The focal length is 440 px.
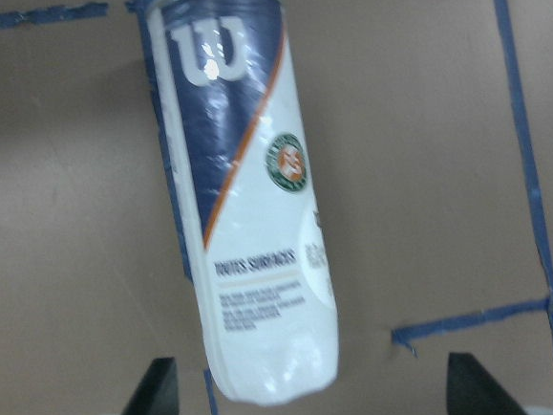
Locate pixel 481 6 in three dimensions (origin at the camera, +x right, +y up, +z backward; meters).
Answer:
(0.141, 0.138, -0.299)

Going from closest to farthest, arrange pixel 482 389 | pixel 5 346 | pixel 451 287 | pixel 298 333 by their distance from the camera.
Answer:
pixel 482 389 < pixel 298 333 < pixel 5 346 < pixel 451 287

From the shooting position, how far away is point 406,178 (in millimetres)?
294

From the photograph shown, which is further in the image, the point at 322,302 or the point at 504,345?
the point at 504,345

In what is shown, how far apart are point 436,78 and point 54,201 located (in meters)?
0.258

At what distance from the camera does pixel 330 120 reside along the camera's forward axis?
289 mm

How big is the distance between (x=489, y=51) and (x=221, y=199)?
22.0 cm

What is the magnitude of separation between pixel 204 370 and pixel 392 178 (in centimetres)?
17.4

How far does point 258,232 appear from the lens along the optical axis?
21.1 cm

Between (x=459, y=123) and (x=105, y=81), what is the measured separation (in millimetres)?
233

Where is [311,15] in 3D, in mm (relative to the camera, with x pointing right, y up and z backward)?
(23, 125, -287)

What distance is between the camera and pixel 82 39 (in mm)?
271

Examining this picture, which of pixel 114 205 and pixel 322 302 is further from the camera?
pixel 114 205

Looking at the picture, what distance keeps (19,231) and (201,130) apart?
0.144 metres

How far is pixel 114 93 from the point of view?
0.274 meters

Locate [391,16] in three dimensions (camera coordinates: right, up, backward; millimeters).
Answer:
(76, 127, -292)

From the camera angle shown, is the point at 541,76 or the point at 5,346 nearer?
the point at 5,346

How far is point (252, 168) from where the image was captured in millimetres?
210

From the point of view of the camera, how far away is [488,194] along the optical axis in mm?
301

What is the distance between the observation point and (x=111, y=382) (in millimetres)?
275

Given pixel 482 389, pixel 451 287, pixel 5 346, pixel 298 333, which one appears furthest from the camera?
pixel 451 287

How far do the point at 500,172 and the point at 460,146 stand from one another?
1.34 inches

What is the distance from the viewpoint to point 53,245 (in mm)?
270
